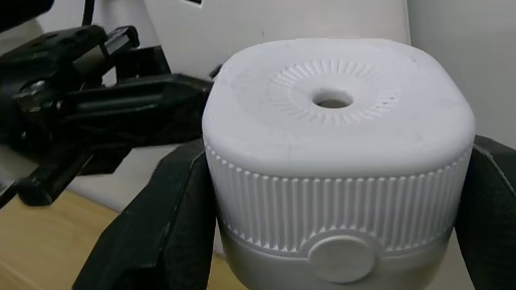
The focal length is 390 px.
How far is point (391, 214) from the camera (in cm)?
7.0
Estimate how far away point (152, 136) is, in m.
0.150
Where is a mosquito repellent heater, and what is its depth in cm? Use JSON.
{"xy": [338, 155], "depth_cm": 6.7}
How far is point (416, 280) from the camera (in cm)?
8.0
